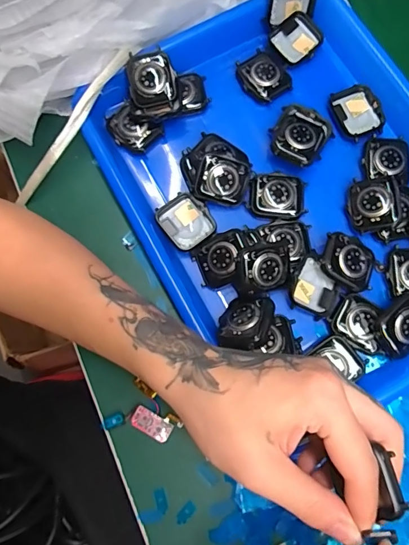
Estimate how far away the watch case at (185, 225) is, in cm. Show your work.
Endpoints: (171, 200), (201, 242)
True size ≈ 4.2 cm
Apparent size = √((201 - 171)² + (242 - 200)²) = 52 px
Focal length ≈ 410 px
Depth = focal length · true size / apparent size = 410 · 4.2 / 52 = 33.1 cm
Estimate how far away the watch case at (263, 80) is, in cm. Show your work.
Endpoints: (250, 57), (276, 98)
True size ≈ 4.2 cm
Apparent size = √((276 - 250)² + (98 - 57)²) = 49 px
Depth = focal length · true size / apparent size = 410 · 4.2 / 49 = 35.1 cm
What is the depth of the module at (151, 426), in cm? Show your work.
Endpoints: (132, 413), (170, 435)
True size ≈ 3.3 cm
Apparent size = √((170 - 132)² + (435 - 413)²) = 44 px
Depth = focal length · true size / apparent size = 410 · 3.3 / 44 = 30.8 cm
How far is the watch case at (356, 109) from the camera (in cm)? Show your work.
Endpoints: (348, 88), (367, 136)
True size ≈ 4.4 cm
Apparent size = √((367 - 348)² + (136 - 88)²) = 52 px
Depth = focal length · true size / apparent size = 410 · 4.4 / 52 = 34.7 cm
